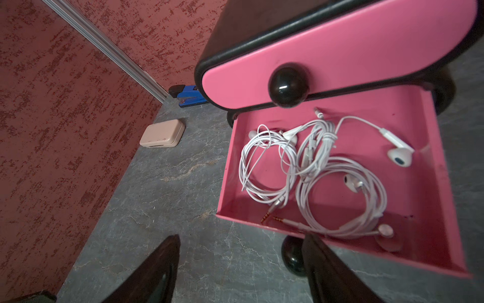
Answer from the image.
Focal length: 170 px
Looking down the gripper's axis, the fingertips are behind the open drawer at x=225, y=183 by 9.5 cm.
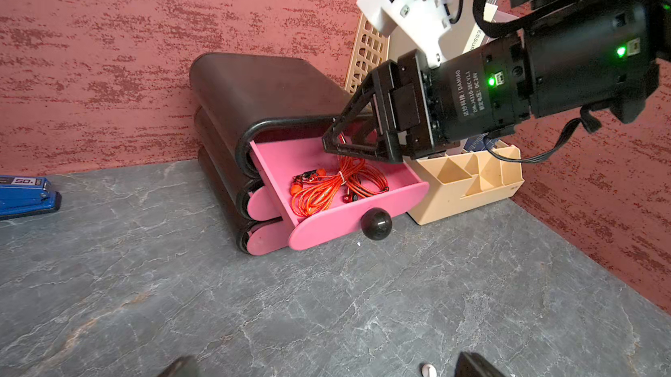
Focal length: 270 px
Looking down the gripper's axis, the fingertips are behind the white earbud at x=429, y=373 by 13.1 cm.
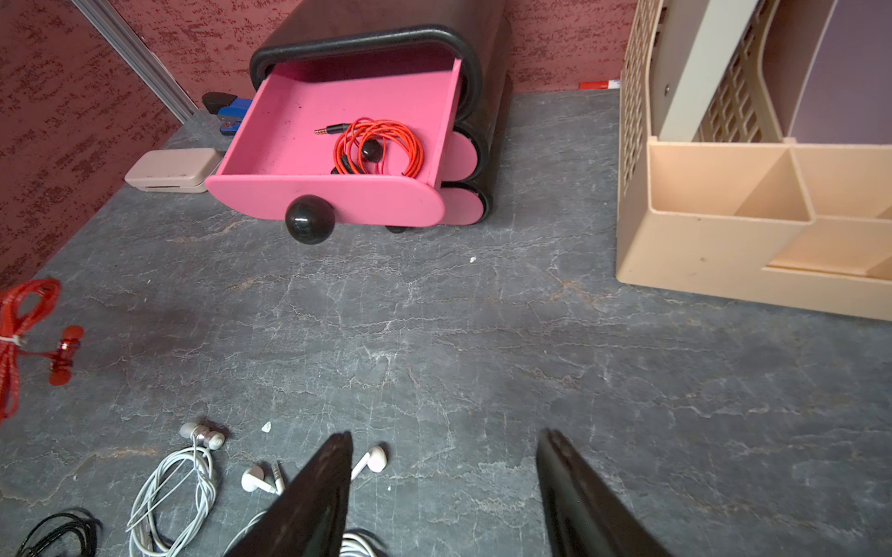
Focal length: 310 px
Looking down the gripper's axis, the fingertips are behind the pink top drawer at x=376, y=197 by 12.8 cm.
